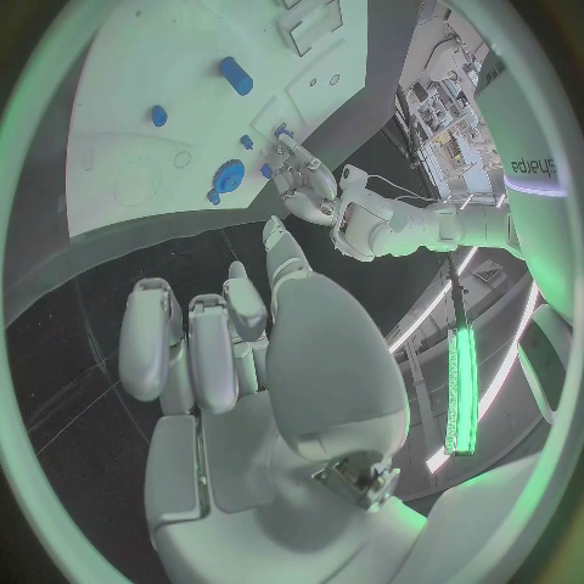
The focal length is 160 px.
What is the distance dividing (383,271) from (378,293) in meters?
0.138

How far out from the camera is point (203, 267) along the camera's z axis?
81.2 centimetres

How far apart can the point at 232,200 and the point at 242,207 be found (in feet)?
0.221

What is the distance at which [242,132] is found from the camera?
0.647ft

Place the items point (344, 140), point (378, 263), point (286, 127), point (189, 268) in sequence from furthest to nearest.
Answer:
point (378, 263), point (189, 268), point (344, 140), point (286, 127)

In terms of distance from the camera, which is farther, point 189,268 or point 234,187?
point 189,268

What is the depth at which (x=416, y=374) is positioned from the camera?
1.910m

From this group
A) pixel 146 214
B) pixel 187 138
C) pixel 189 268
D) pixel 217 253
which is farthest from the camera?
pixel 217 253

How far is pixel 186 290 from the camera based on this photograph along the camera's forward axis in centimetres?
71.7

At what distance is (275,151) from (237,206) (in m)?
0.156

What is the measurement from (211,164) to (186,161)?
47mm

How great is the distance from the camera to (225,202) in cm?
33.5

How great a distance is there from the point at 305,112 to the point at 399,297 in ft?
4.266

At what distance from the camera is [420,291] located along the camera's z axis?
44.54 inches

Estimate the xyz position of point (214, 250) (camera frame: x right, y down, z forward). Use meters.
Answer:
(-0.411, -0.191, 0.883)

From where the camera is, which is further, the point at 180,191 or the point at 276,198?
the point at 276,198

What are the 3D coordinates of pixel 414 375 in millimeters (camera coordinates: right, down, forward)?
(1957, 1028, 1931)

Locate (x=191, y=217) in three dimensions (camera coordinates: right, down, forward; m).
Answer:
(-0.188, -0.119, 0.283)

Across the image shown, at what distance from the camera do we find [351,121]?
341 mm

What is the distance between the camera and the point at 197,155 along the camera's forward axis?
0.177m

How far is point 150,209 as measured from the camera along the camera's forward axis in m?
0.182

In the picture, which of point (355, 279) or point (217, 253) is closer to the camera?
point (217, 253)

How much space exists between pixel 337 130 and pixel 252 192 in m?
0.275
